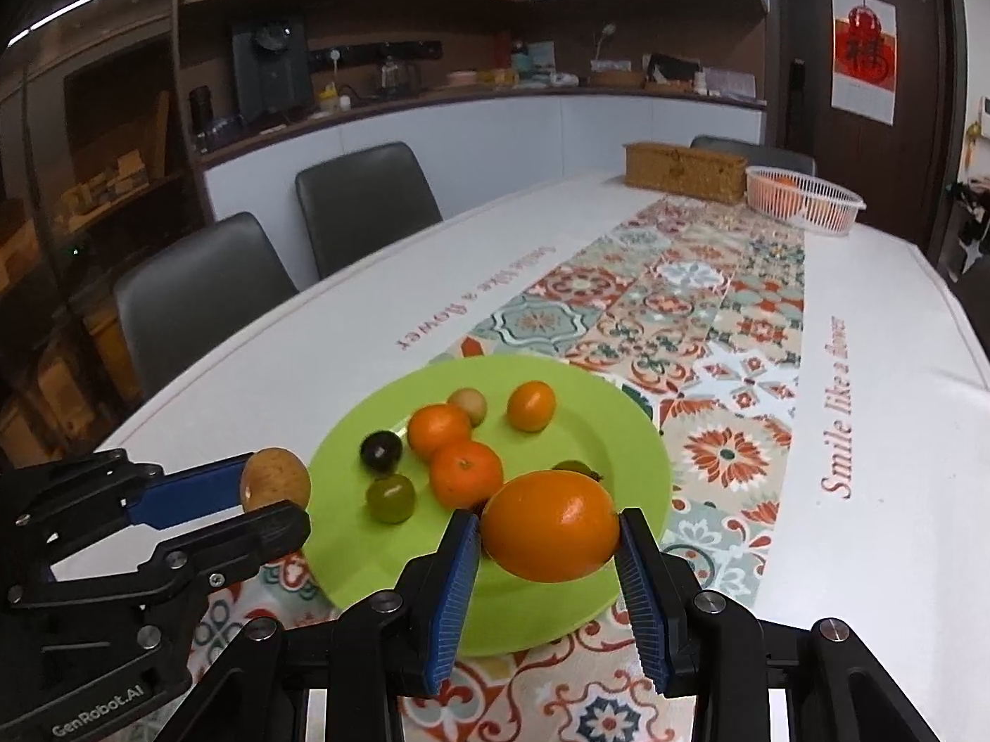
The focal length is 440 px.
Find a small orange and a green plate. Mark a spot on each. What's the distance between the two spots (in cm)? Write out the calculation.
Small orange: at (549, 526), depth ≈ 10.4 cm
Green plate: at (354, 555), depth ≈ 20.6 cm
Gap in the image plane ≈ 11.5 cm
Depth gap = 20.6 − 10.4 = 10.2 cm
Total distance = √(gap in the image plane² + depth gap²) = √(11.5² + 10.2²) = 15.4 cm
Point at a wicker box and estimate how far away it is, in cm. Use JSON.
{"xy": [663, 167], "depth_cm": 79.1}
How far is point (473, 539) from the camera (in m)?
0.11
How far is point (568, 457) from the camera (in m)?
0.26
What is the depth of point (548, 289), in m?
0.46
